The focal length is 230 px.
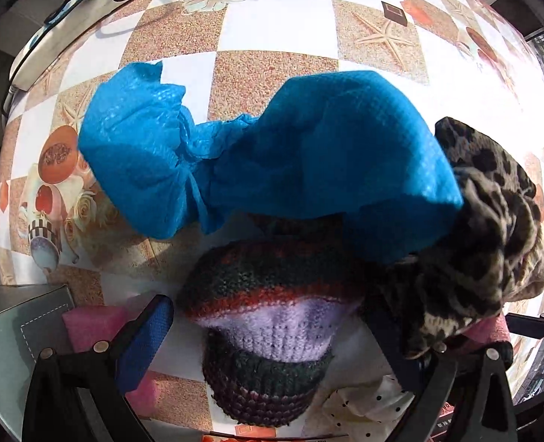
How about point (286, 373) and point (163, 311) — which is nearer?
point (286, 373)

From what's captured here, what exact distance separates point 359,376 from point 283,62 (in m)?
0.18

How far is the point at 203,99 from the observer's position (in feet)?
0.33

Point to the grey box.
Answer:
(17, 335)

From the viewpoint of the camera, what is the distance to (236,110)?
100 mm

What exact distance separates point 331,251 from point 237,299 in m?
0.03

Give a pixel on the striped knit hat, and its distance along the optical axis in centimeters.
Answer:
[267, 331], 5.9 centimeters

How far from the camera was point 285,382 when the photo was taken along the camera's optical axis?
6.0cm

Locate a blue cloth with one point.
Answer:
(275, 164)

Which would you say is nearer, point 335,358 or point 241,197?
point 241,197

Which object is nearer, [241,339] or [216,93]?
[241,339]

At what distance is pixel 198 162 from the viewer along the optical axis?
0.07 m

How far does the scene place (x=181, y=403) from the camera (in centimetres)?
11.0

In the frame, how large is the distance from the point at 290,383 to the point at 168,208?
64 mm

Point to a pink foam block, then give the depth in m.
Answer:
(96, 322), 0.086 m

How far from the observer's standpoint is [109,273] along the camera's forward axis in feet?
0.34

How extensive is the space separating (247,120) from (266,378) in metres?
0.10

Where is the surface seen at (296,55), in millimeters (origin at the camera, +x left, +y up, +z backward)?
(-13, 88, -98)

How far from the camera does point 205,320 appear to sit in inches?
2.32

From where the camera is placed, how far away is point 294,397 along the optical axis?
0.06 meters

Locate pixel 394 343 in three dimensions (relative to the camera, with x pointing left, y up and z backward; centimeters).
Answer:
(-4.6, -4.5, -6.7)

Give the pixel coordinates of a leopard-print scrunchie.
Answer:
(487, 239)
